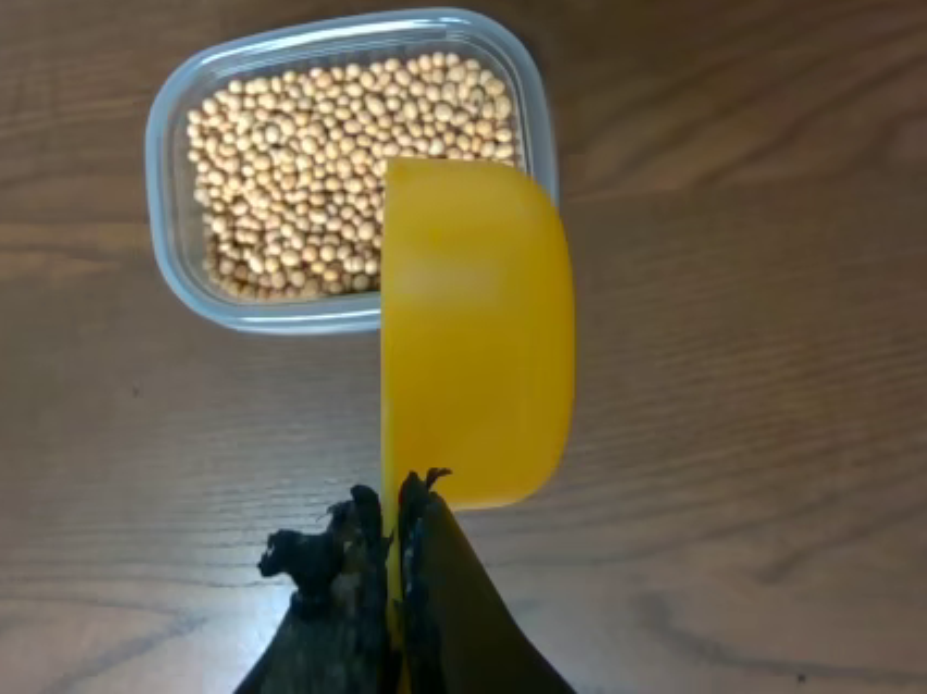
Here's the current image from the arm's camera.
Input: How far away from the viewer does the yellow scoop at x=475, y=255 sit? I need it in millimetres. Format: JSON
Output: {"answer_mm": 110}
